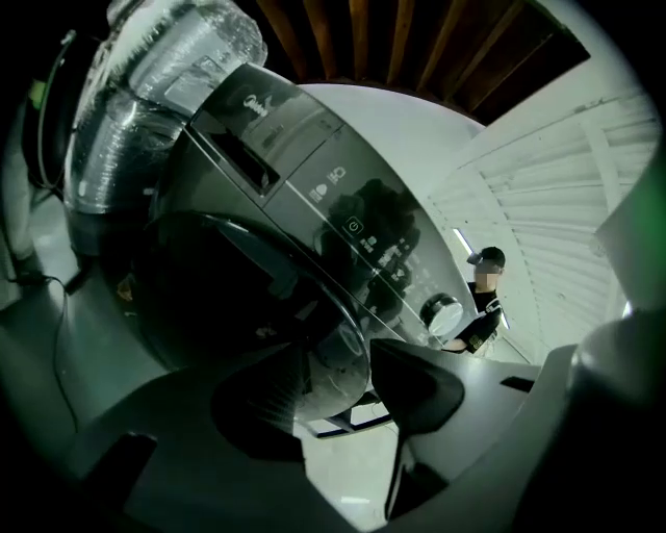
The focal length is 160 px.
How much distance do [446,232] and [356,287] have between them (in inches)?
164.01

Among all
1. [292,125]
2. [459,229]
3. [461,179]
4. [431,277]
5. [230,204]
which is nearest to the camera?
[292,125]

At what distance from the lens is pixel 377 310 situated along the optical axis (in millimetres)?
202

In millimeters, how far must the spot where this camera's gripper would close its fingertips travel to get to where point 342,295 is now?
84

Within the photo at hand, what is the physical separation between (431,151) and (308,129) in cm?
159.8

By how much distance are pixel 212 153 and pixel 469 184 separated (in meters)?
2.99

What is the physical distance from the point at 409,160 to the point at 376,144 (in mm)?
327

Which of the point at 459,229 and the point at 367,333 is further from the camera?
the point at 459,229

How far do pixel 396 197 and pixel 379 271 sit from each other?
8.6 cm

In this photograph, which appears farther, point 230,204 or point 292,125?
point 230,204

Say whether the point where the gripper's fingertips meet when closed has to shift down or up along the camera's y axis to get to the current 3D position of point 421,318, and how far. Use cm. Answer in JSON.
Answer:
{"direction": "down", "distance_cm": 2.5}

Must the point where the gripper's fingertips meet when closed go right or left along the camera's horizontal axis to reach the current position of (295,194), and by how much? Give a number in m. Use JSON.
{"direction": "left", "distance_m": 0.050}

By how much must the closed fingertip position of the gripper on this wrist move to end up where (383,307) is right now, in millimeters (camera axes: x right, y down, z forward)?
(57, 3, 90)

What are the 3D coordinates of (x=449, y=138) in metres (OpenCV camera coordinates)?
(1.073, -1.189, 1.038)

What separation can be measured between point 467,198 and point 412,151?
1.88m

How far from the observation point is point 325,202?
159 millimetres

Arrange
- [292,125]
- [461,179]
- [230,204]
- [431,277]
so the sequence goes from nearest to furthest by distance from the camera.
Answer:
1. [292,125]
2. [230,204]
3. [431,277]
4. [461,179]

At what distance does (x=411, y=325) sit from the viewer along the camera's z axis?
214mm

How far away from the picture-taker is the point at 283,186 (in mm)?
155

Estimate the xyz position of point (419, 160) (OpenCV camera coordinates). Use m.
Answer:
(0.760, -0.935, 1.151)

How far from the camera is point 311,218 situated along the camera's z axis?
0.16 m

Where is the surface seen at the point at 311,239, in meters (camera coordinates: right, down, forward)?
(-0.025, -0.028, 0.172)

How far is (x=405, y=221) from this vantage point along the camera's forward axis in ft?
0.54

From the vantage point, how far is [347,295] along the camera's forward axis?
193mm

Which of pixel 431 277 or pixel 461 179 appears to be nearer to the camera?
pixel 431 277

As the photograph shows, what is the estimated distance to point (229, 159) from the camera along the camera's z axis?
0.15 metres

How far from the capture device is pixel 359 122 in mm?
1079
